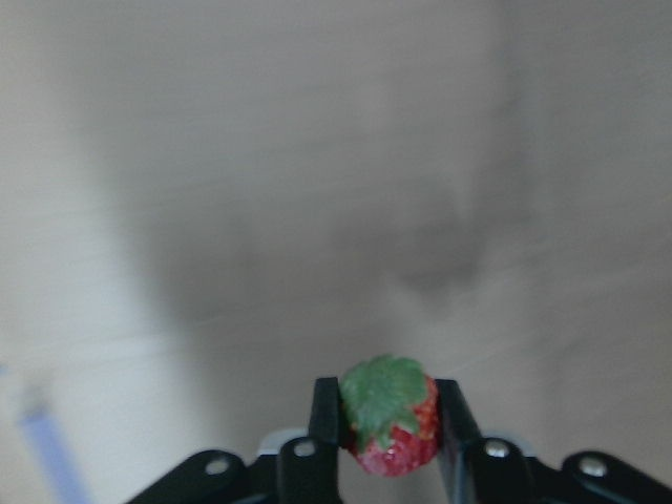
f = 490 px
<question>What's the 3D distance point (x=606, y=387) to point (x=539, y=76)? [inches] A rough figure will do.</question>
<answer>5</answer>
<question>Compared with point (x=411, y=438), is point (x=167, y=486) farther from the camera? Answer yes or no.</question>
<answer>No</answer>
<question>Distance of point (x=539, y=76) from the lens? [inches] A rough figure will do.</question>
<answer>7</answer>
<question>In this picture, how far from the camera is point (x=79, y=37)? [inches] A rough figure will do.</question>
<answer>6</answer>
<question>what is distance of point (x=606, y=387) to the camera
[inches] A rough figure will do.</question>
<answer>8</answer>
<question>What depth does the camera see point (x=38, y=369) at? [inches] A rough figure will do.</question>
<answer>8</answer>
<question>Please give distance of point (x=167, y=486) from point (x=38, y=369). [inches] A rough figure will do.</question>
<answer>5</answer>
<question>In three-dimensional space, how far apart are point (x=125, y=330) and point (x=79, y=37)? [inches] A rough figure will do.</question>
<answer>4</answer>
